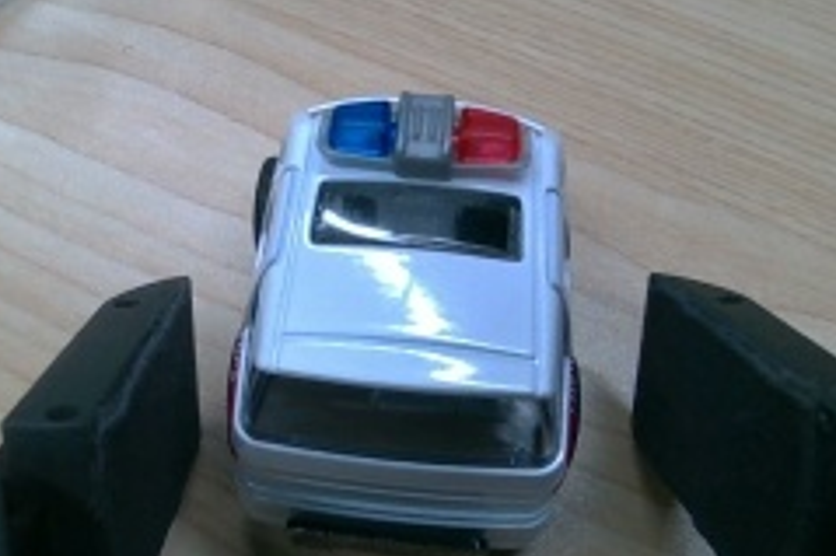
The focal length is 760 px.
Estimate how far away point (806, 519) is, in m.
0.063
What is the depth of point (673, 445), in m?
0.083
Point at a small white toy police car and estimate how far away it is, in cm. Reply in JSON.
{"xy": [407, 330], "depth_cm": 7.7}
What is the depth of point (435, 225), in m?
0.086
